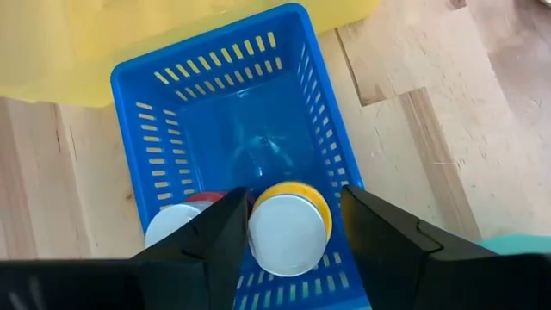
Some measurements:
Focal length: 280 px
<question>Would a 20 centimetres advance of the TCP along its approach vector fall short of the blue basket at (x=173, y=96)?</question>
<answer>No</answer>
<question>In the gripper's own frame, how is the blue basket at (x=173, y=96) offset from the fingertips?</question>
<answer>The TCP reaches the blue basket at (x=173, y=96) after a tool-frame translation of 7.9 centimetres to the left, 2.5 centimetres up and 9.5 centimetres forward.</answer>
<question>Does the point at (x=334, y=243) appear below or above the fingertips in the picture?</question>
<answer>In the picture, the point at (x=334, y=243) is below the fingertips.</answer>
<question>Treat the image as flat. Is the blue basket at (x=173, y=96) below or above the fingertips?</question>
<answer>The blue basket at (x=173, y=96) appears above the fingertips in the image.</answer>
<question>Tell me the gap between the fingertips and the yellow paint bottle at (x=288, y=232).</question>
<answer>Distance from the fingertips to the yellow paint bottle at (x=288, y=232): 1.8 centimetres.</answer>
